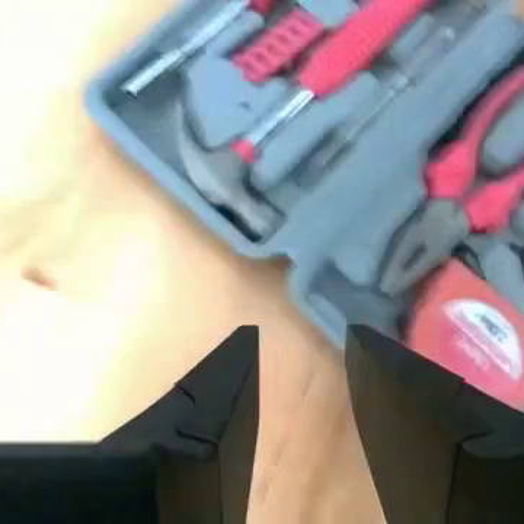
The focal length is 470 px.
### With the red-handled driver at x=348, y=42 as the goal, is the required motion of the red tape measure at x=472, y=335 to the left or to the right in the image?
left

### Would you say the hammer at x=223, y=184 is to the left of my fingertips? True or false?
true

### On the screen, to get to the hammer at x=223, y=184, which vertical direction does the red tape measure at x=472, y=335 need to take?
up

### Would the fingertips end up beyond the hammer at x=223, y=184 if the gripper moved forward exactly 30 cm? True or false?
true

